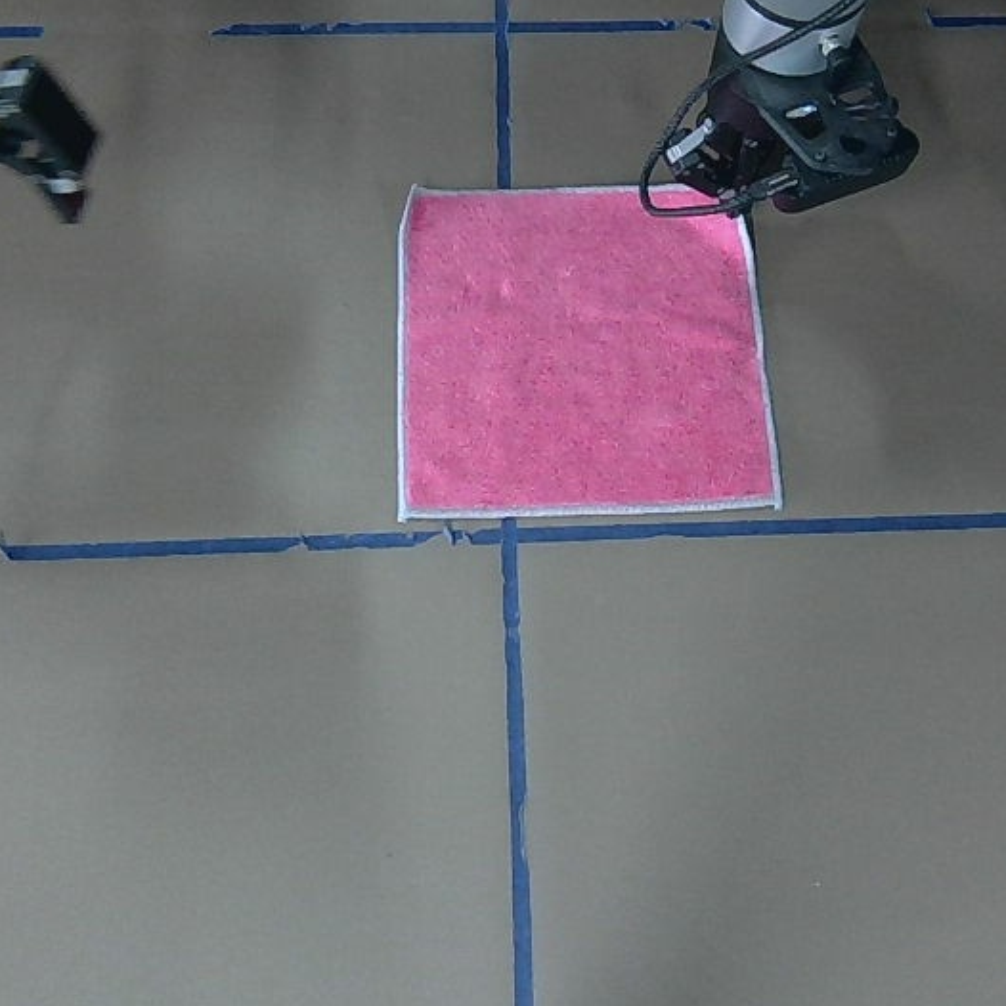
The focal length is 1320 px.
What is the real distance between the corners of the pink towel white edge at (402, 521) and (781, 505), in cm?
24.2
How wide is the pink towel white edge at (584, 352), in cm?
25.0
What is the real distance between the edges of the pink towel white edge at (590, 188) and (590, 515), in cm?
23.5
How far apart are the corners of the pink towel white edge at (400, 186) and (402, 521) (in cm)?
24.1
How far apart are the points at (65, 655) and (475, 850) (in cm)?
27.3
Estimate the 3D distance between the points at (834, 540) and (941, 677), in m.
0.106
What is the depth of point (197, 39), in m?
0.974
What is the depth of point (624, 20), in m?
1.008
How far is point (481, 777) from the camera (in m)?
0.772
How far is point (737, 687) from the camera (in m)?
0.801
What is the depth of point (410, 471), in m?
0.849
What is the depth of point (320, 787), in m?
0.769
